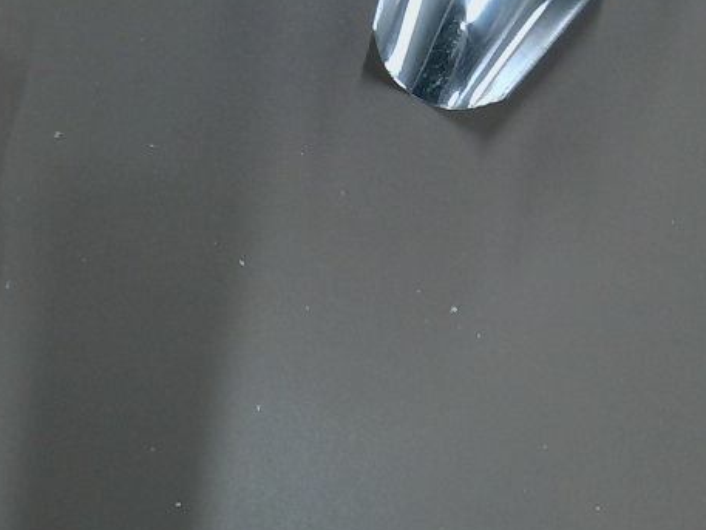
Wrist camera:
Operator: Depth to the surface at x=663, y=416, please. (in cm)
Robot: Roughly 34.5 centimeters
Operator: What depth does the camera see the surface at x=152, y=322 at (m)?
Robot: Roughly 0.335 meters
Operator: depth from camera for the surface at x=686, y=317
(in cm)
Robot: Roughly 34.3 centimeters
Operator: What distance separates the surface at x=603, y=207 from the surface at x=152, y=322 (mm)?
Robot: Roughly 220 millimeters
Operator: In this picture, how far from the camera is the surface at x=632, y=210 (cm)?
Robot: Roughly 34.0 centimeters
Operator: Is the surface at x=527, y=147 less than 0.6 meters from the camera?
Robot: Yes
